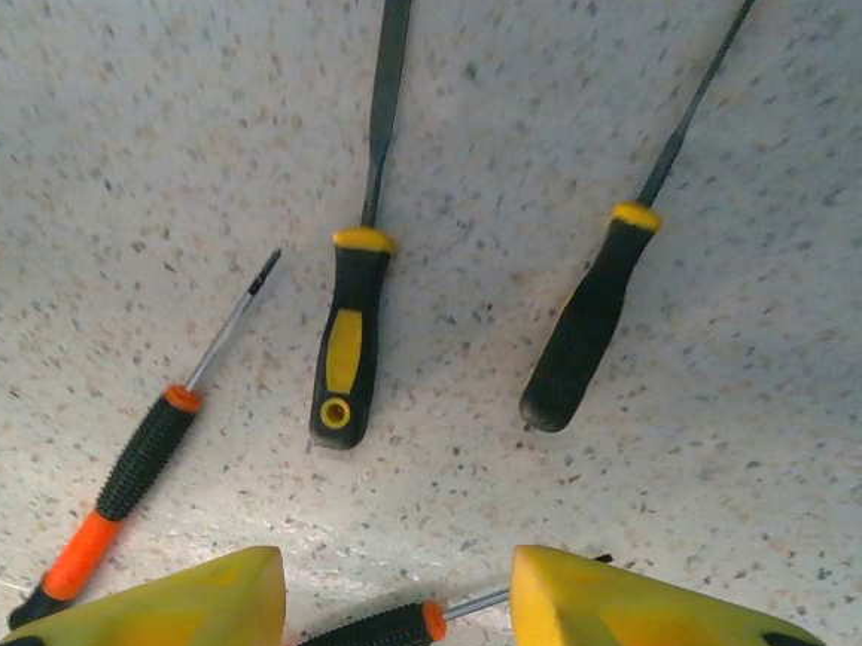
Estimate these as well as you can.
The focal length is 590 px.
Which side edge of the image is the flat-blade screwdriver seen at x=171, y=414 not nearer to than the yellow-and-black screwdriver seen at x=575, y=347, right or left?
right
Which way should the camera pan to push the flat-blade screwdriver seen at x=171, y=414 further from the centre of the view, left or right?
right
